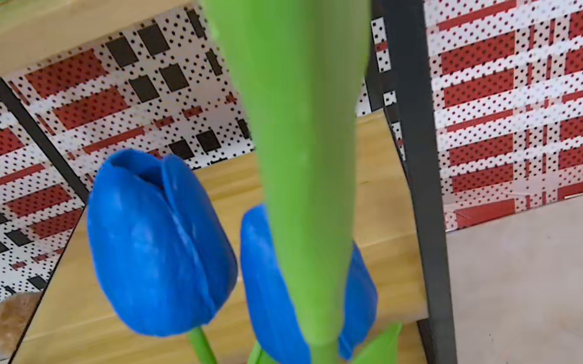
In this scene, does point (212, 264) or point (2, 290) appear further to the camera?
point (2, 290)

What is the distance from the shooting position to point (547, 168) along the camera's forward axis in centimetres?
48.0

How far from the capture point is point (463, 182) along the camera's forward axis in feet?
1.642

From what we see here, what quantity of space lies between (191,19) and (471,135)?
298 millimetres

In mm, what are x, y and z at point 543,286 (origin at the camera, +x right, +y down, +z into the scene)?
(246, 95, 397)

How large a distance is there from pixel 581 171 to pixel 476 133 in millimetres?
135

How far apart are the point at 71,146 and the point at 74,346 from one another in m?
0.231

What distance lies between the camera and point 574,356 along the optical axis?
1.106ft

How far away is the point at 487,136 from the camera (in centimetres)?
47.0

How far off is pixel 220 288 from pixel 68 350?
23.1 centimetres

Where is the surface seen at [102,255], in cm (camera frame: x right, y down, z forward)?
(-4.7, 1.8, 11.0)

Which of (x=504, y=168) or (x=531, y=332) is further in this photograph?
(x=504, y=168)

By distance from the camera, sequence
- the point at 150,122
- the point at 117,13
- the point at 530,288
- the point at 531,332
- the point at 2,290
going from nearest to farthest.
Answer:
the point at 117,13 → the point at 531,332 → the point at 530,288 → the point at 150,122 → the point at 2,290

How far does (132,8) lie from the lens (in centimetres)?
14.4

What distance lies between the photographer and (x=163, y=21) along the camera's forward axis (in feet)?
1.323

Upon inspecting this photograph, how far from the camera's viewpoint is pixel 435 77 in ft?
1.433

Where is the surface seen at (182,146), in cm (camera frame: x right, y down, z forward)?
(-11.2, -3.1, 47.5)

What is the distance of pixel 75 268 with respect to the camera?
1.172 feet

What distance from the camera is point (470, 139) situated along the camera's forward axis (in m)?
0.473

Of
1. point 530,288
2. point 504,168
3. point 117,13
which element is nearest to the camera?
point 117,13

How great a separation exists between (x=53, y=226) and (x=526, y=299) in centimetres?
52.0

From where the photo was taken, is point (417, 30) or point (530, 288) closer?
point (417, 30)

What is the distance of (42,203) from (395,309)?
43.2 cm
